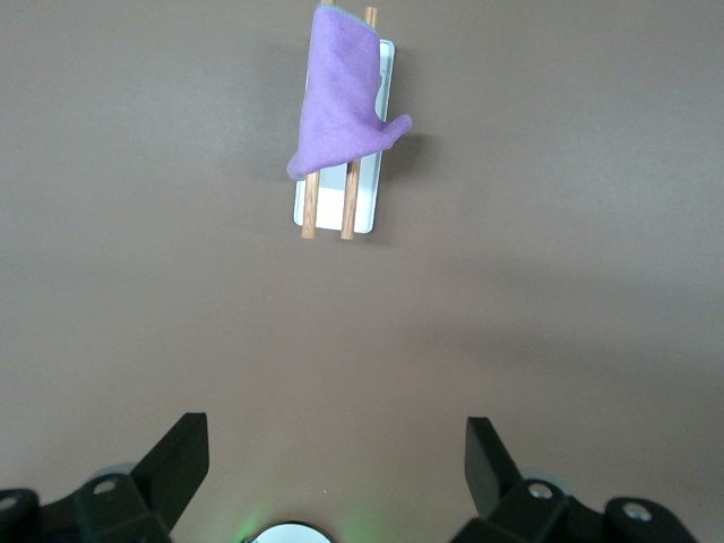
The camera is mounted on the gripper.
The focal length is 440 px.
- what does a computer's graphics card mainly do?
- renders images for the display
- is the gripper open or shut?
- the gripper is open, with its two fingers wide apart.
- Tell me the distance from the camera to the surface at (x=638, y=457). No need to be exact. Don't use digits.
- sixty-three centimetres
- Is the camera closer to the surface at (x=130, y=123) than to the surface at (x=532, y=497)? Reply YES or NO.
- NO
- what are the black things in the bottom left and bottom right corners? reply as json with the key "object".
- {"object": "gripper fingers"}
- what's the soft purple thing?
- it looks like a cloth or small towel.
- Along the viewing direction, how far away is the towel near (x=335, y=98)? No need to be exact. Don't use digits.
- forty-two centimetres
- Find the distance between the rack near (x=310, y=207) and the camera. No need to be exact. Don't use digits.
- forty-six centimetres
